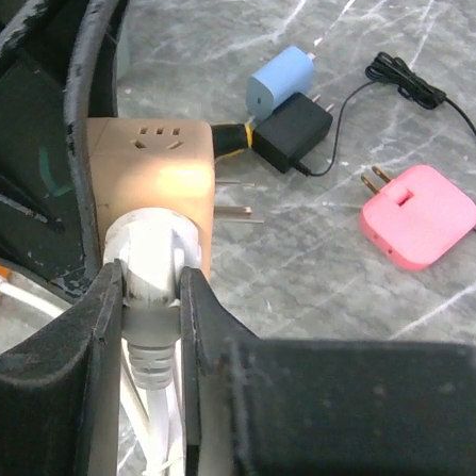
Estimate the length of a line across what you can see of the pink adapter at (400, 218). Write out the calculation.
Actual size ≈ 6.7 cm
Edges: (375, 244), (443, 176)
Size in pixels = √((443 - 375)² + (244 - 176)²) = 96 px
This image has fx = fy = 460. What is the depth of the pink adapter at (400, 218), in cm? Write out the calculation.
Distance from the camera = focal length · actual size / size in pixels = 460 · 6.7 / 96 = 32.1 cm
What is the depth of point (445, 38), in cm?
38.0
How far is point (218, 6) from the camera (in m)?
0.417
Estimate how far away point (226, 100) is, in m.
0.376
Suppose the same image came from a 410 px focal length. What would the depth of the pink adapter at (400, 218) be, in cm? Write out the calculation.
Distance from the camera = focal length · actual size / size in pixels = 410 · 6.7 / 96 = 28.6 cm
